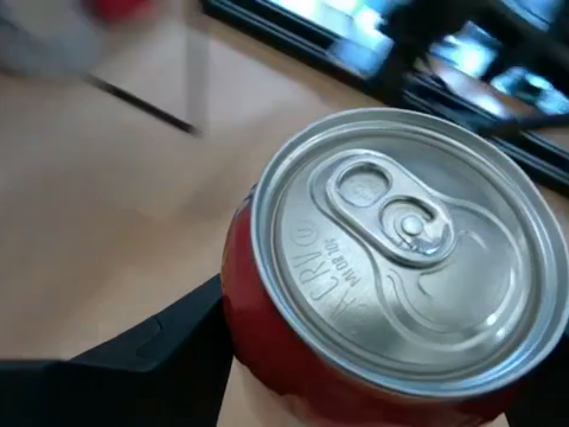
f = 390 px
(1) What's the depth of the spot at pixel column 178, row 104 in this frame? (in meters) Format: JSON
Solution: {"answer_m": 0.436}
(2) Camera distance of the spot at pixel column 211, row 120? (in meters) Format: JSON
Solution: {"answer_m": 0.433}
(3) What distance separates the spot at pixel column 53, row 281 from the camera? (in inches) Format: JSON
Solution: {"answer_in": 11.9}
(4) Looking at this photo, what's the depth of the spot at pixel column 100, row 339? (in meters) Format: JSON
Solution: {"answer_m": 0.286}
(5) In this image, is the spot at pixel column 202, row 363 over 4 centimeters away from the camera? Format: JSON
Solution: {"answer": true}
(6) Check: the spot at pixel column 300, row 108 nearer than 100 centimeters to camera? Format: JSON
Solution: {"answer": true}
